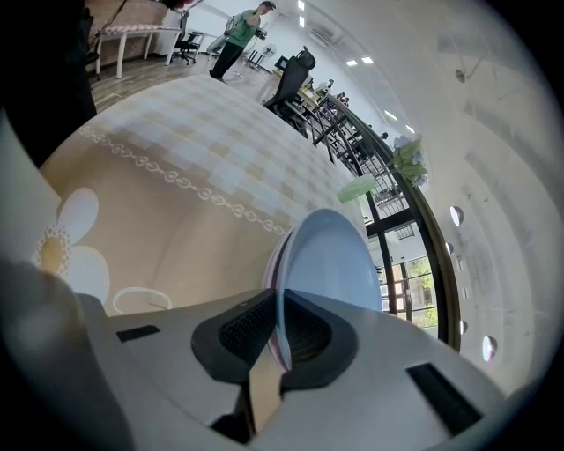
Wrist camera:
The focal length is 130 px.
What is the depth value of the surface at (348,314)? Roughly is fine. 63 millimetres
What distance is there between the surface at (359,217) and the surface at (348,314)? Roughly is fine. 520 millimetres
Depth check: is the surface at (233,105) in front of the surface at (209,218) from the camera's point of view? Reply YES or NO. NO
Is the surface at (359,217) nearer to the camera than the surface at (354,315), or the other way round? The surface at (354,315)
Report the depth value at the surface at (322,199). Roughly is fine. 344 millimetres
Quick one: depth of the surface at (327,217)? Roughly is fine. 180 millimetres
